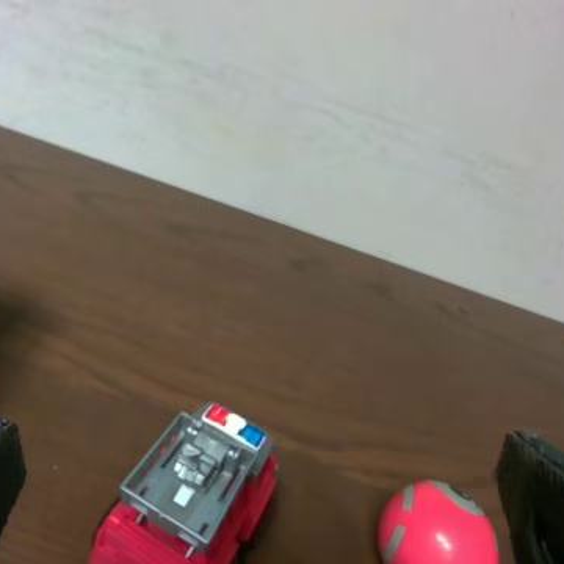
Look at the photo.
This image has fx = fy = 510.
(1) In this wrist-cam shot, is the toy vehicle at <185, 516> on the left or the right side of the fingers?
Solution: Left.
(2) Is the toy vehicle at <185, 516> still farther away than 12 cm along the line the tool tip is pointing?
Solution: Nope.
